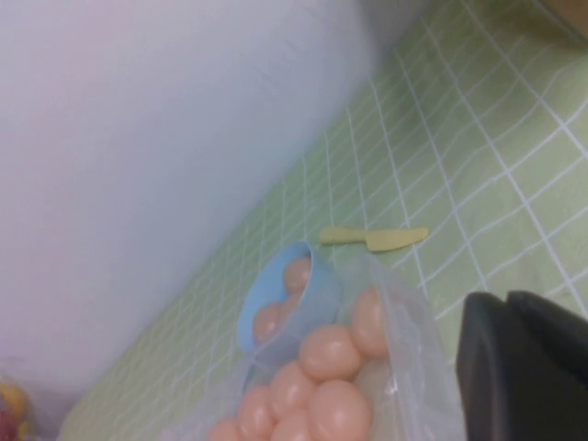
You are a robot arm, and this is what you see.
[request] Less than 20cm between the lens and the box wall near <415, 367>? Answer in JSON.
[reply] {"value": false}
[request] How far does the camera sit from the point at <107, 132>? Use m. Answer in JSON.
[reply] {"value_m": 0.811}
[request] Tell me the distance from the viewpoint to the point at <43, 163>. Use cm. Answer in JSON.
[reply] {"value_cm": 84.0}
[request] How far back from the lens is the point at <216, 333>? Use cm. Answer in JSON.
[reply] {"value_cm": 75.3}
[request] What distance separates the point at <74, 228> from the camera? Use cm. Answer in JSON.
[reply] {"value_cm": 91.7}
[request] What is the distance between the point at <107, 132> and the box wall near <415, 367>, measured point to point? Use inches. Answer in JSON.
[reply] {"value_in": 24.9}
